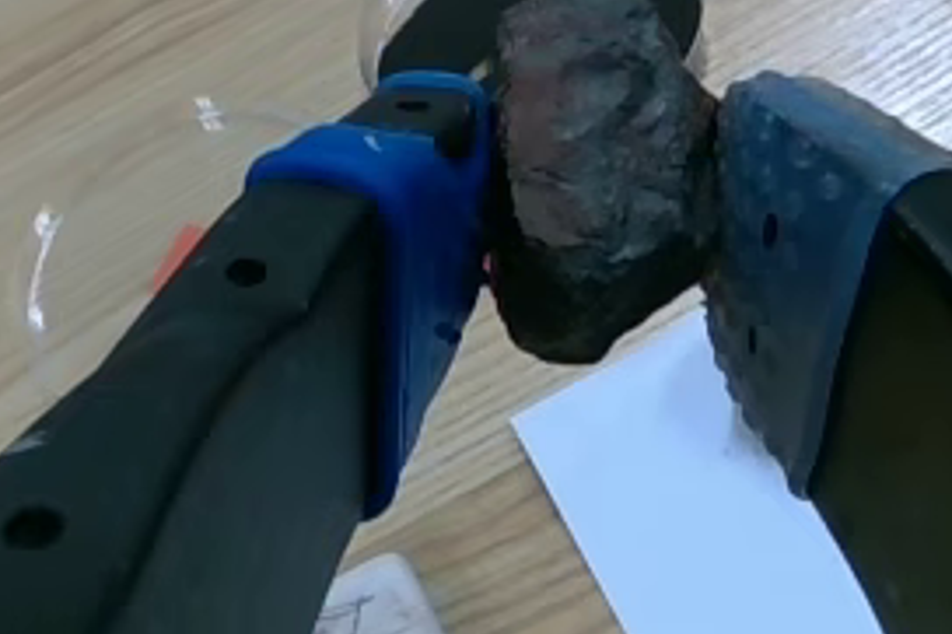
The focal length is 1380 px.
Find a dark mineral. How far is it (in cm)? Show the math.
Location: (586, 180)
Endpoints: (496, 171), (720, 176)
Size in pixels = √((720 - 496)² + (176 - 171)²) = 224 px
True size ≈ 2.1 cm
Distance = focal length · true size / size in pixels = 1380 · 2.1 / 224 = 12.9 cm
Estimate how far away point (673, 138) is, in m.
0.12
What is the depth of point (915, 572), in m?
0.11
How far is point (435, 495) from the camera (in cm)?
28.5
